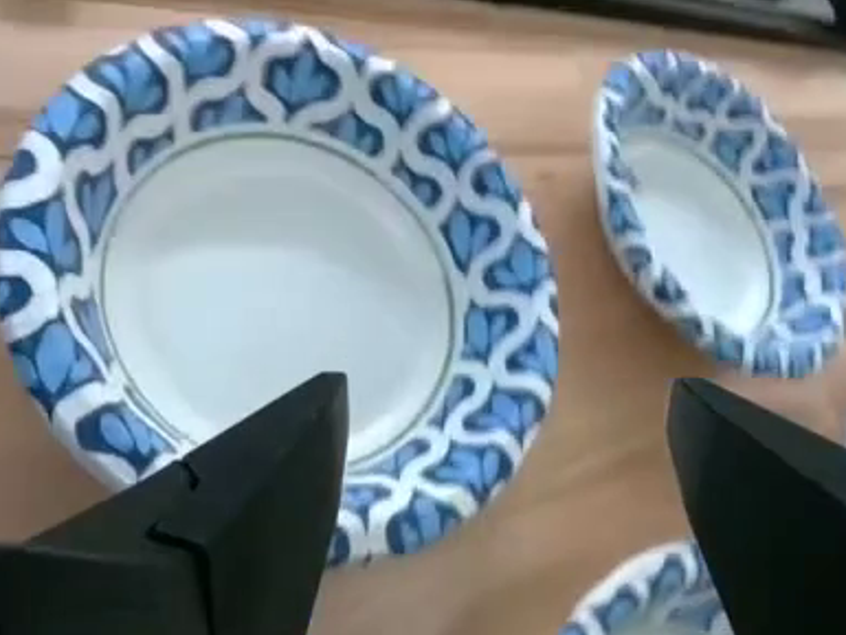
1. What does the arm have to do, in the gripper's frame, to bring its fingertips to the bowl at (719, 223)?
Right by 142 millimetres, then down by 51 millimetres, then forward by 308 millimetres
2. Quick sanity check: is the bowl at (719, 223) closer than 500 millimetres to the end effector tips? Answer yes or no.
Yes
